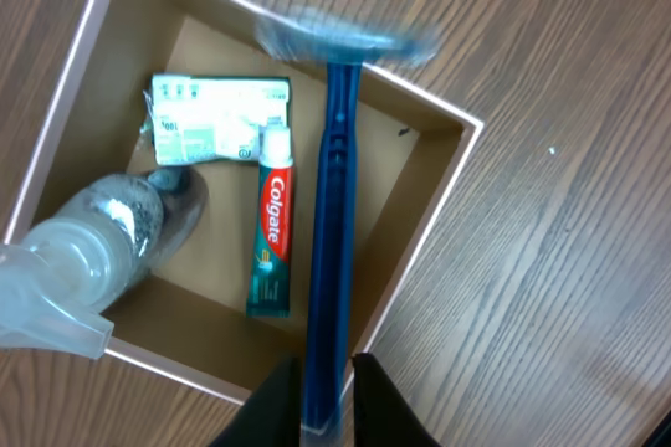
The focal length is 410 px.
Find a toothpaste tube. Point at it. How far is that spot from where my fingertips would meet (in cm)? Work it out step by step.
Where the fingertips would meet: pixel (325, 367), depth ≈ 9.5 cm
Toothpaste tube: pixel (269, 292), depth ≈ 29.5 cm
Ahead = object depth - fingertip depth = 29.5 - 9.5 = 20.0 cm
Right of the fingertips ≈ -4.4 cm
Down from the fingertips ≈ 1.6 cm
Total distance = sqrt(ahead^2 + right^2 + down^2) = sqrt(20.0^2 + (-4.4)^2 + 1.6^2) = 20.5 cm
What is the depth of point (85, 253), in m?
0.17
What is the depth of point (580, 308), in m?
0.33
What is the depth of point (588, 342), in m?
0.33
